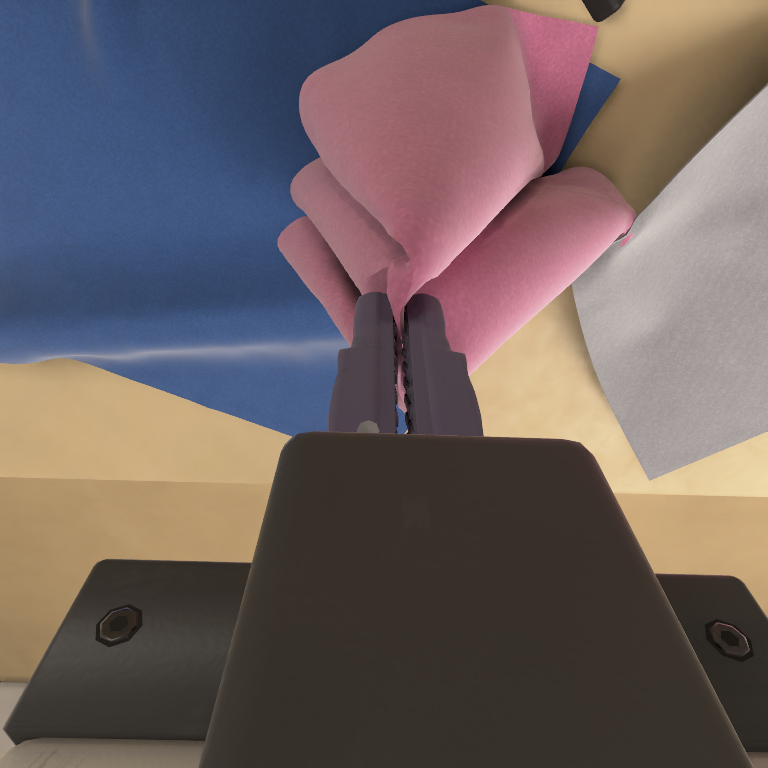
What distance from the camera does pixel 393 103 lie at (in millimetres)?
199

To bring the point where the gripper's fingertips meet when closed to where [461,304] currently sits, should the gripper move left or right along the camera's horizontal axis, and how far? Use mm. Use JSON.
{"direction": "right", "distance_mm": 24}

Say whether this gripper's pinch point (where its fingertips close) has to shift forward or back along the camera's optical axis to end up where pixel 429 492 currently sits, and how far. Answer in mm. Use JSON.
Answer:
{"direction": "back", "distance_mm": 123}

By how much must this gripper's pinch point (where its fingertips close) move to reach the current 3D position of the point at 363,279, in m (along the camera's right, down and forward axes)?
(-0.011, -0.013, 0.004)

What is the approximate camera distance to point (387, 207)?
0.153 m

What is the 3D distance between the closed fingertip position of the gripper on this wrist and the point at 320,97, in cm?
13.7

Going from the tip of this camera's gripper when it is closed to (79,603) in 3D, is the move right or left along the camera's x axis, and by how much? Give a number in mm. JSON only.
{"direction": "left", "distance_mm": 39}

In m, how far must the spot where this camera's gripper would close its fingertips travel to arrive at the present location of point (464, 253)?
0.054

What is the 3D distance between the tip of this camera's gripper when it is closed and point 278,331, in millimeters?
261

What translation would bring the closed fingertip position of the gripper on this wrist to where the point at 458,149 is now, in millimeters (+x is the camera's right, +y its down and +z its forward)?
(22, -61, 15)

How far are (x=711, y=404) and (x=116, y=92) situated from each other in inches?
21.97

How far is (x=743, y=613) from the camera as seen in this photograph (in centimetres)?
6.0

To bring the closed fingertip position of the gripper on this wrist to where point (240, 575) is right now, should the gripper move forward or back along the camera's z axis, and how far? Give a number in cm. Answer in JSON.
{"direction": "back", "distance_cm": 10.5}

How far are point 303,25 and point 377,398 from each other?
32.1cm

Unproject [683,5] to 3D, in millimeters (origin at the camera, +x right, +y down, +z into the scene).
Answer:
(188, -238, 323)

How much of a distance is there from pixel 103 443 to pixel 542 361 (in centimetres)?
43.7

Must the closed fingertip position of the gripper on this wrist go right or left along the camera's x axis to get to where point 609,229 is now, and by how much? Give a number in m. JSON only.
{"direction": "right", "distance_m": 0.121}

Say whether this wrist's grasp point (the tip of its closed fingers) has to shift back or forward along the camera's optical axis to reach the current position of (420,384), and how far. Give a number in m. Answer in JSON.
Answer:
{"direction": "back", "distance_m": 0.049}

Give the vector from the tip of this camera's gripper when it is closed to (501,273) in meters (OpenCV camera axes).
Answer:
(0.043, -0.023, 0.040)

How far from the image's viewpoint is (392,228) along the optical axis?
146 mm
